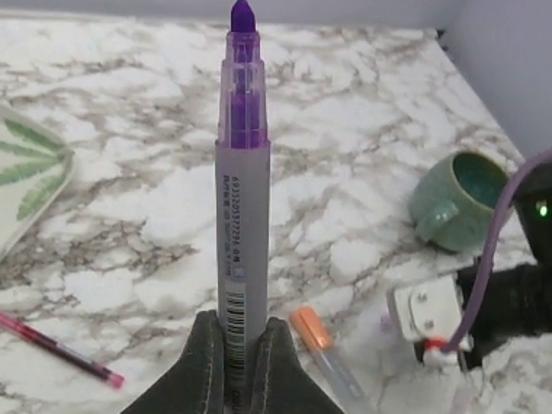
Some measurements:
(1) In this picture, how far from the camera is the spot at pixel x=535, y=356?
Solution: 24.4 in.
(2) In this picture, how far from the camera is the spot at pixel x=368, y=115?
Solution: 30.5 in.
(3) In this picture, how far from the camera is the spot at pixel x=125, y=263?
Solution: 19.9 in.
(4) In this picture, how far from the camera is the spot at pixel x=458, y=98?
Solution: 34.9 in.
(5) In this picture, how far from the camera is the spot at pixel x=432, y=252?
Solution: 26.0 in.
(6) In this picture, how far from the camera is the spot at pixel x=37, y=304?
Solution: 17.9 in.
